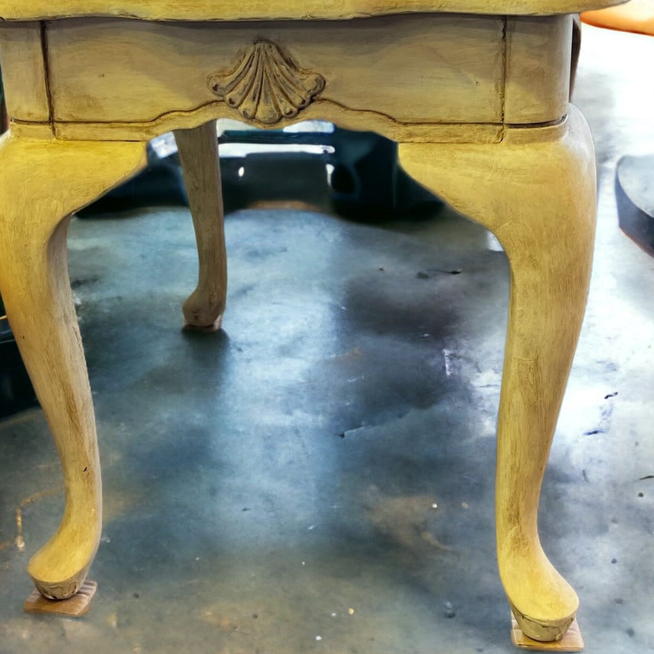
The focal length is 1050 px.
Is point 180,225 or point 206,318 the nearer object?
point 206,318

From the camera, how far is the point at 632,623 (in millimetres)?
907

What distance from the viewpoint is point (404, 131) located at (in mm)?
735

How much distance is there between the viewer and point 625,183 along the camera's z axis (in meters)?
1.66

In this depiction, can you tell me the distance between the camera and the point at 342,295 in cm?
146

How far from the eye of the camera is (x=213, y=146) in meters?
1.24

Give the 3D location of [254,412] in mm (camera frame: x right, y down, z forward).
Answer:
(-83, 96, 1194)

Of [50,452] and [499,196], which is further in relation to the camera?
[50,452]

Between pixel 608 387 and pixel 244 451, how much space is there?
0.43 m

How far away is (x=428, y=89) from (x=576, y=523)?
497 millimetres

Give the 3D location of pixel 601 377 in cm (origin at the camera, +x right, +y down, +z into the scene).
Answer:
(32, 6, 126)

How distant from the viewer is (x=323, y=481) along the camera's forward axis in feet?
3.55

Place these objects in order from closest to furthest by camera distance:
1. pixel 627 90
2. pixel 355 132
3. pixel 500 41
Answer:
pixel 500 41
pixel 355 132
pixel 627 90

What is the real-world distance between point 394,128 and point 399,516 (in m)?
0.44

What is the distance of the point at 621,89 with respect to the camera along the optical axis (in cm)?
229

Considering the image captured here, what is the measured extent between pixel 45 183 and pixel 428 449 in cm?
54

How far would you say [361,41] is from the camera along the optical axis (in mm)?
703

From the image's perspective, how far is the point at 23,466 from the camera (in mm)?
1112

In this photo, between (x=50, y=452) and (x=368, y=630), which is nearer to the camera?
(x=368, y=630)

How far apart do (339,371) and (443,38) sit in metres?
0.63

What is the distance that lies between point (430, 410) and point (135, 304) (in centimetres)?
47

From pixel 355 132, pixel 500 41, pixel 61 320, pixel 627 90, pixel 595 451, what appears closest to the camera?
pixel 500 41

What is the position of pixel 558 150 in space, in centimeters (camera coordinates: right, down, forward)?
(16, -12, 72)
